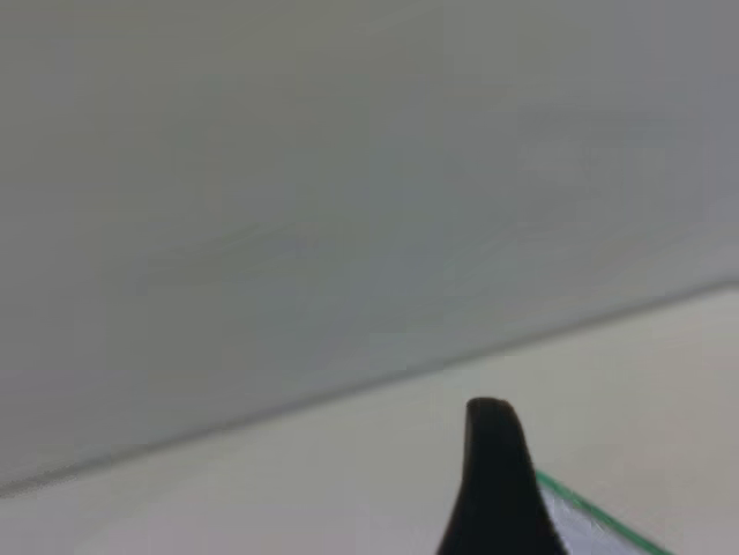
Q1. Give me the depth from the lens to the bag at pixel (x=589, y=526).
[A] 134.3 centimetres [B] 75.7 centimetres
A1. [B] 75.7 centimetres

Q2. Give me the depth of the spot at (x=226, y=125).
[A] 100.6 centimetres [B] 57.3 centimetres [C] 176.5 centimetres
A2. [B] 57.3 centimetres

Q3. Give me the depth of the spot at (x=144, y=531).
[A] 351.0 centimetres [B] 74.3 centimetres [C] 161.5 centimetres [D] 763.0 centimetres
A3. [B] 74.3 centimetres

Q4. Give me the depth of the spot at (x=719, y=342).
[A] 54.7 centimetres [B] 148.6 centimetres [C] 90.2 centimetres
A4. [C] 90.2 centimetres

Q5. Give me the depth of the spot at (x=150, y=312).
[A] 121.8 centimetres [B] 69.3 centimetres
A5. [B] 69.3 centimetres

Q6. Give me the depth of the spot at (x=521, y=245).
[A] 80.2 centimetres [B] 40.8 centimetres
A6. [A] 80.2 centimetres

